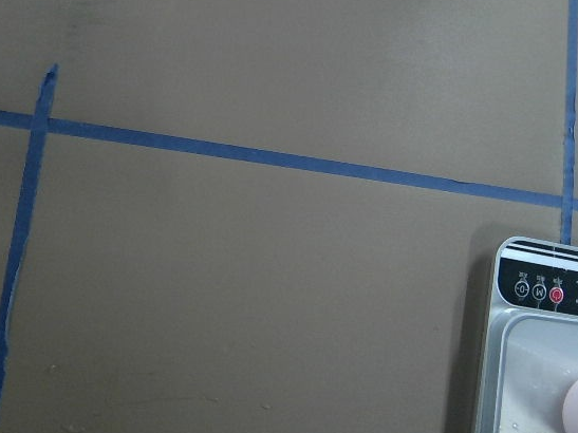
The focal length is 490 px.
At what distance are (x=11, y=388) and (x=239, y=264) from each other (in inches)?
6.34

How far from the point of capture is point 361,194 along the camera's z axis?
364 millimetres

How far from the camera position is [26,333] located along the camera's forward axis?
320mm

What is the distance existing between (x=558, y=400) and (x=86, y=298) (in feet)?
1.092

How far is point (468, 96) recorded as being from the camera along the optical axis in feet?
1.264

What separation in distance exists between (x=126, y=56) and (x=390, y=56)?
0.195 m

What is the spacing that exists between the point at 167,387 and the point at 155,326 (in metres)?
0.040

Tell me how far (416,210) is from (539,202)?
0.106m

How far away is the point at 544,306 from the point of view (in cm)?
36.3

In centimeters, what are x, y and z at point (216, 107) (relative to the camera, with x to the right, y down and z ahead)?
(-5.2, -7.8, 35.1)

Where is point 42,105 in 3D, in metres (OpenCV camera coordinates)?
(-0.164, -0.074, 0.331)

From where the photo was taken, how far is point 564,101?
1.312 feet

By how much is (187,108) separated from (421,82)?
180 mm

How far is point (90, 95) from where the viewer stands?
1.105 feet

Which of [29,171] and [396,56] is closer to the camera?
[29,171]

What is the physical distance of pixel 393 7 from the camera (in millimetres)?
380

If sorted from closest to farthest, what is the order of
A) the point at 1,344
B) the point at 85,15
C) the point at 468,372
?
the point at 1,344 < the point at 85,15 < the point at 468,372

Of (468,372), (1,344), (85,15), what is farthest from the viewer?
(468,372)

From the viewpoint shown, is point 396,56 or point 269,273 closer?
point 269,273

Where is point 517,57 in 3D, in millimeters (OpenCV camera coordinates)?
(188, -131, 395)

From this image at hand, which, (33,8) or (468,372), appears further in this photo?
(468,372)

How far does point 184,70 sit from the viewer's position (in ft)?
1.144

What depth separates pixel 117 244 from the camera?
33.3 centimetres
